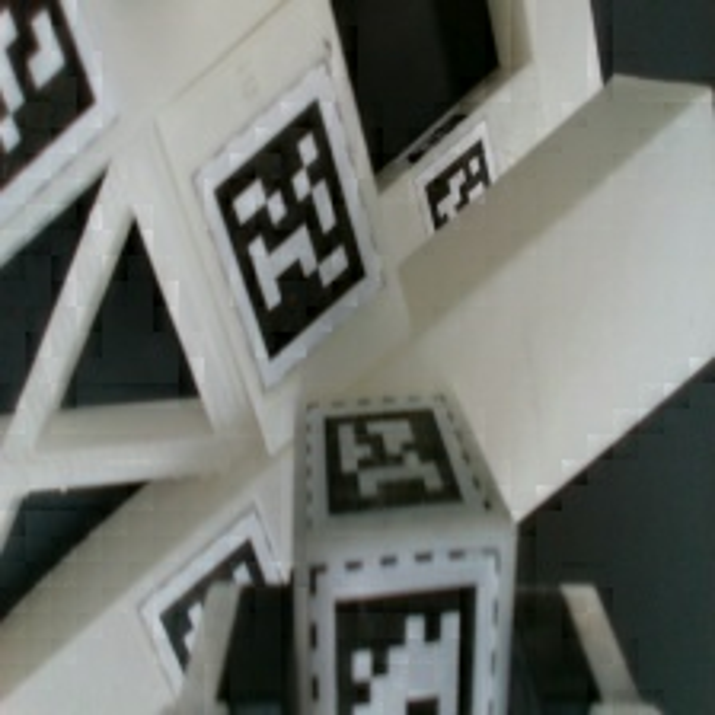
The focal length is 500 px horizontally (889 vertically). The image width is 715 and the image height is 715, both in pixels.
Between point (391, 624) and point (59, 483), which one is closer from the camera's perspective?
point (391, 624)

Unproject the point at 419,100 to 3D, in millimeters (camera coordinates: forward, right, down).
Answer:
(187, 21, -52)

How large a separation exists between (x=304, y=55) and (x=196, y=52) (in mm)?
18

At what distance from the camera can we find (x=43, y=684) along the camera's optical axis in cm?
10.1

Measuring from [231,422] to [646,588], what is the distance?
22.0 centimetres

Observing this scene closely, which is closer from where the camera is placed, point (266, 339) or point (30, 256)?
point (266, 339)

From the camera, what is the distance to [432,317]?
9.7 cm

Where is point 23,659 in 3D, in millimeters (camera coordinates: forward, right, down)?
(106, -71, 36)

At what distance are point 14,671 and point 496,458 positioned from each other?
10.3 cm

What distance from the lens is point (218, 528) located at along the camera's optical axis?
98 mm

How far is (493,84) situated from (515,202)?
0.07 m

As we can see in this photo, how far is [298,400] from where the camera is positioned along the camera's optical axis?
0.10 metres

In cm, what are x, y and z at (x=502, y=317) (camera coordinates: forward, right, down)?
(9.8, 2.7, -0.4)

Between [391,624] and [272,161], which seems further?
[272,161]

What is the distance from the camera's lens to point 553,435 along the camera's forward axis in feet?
0.34

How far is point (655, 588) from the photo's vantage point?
0.24 m

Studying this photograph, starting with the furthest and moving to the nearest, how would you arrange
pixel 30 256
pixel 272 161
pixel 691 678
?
pixel 691 678 → pixel 30 256 → pixel 272 161

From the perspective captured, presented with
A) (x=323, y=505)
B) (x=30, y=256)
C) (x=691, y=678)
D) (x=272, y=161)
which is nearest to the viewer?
(x=323, y=505)

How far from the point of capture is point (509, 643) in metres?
0.07

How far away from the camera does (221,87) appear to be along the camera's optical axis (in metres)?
0.09

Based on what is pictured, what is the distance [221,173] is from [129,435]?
0.04 m

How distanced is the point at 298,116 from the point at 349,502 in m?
0.04

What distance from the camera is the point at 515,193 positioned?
0.11m
